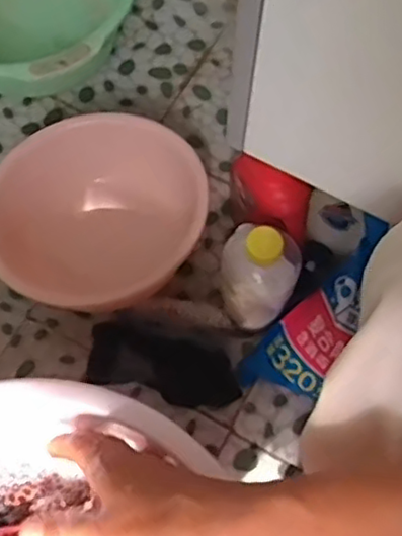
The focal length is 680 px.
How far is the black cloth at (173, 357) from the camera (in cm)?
85.0
